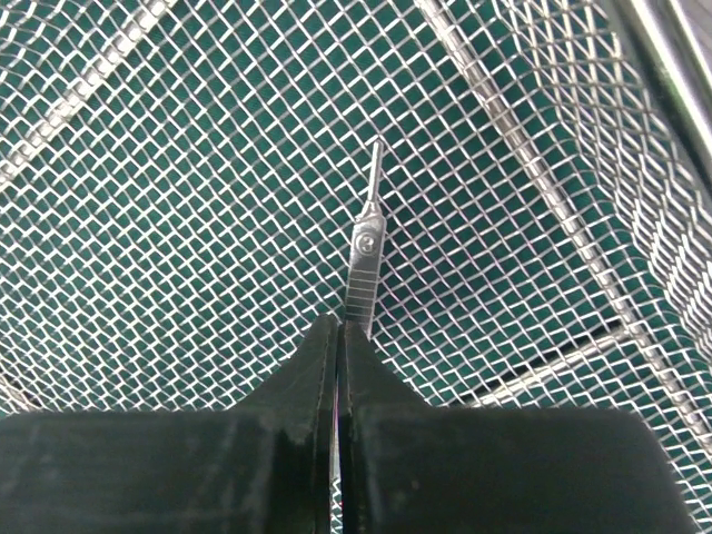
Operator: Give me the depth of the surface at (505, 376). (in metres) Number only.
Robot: 0.161
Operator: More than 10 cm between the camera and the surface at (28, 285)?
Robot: Yes.
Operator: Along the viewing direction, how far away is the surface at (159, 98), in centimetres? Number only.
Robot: 13.8
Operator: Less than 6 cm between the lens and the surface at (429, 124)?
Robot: No.
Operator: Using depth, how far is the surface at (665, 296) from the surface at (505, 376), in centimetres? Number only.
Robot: 5.3
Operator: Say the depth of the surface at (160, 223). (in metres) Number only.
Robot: 0.152
